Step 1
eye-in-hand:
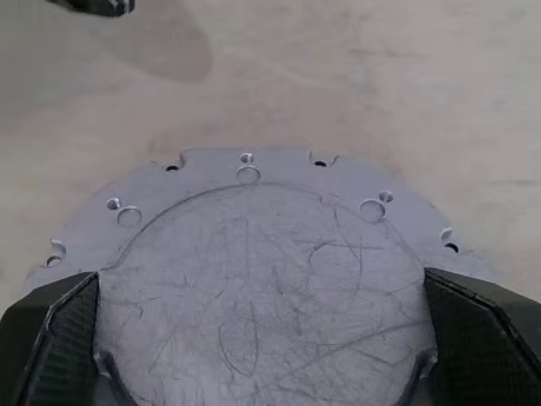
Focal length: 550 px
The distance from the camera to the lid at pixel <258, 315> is 9.4 centimeters.
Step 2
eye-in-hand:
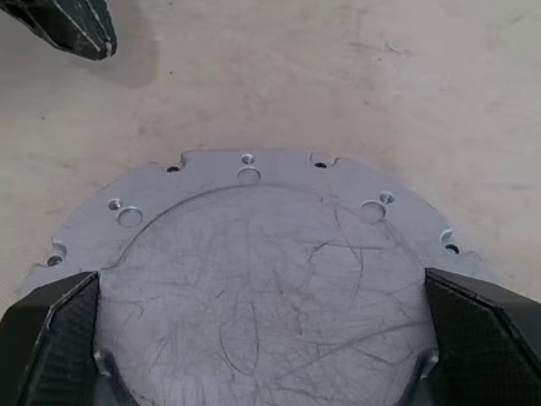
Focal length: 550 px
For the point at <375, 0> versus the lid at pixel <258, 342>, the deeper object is the point at <375, 0>.
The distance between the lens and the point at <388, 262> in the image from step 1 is 10.4 centimeters.
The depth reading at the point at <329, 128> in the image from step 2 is 17.1 centimeters.
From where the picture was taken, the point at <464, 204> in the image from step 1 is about 15.6 centimeters away.
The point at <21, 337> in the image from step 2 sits 6.9 centimeters from the camera.
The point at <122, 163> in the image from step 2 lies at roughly 15.7 centimeters from the camera.
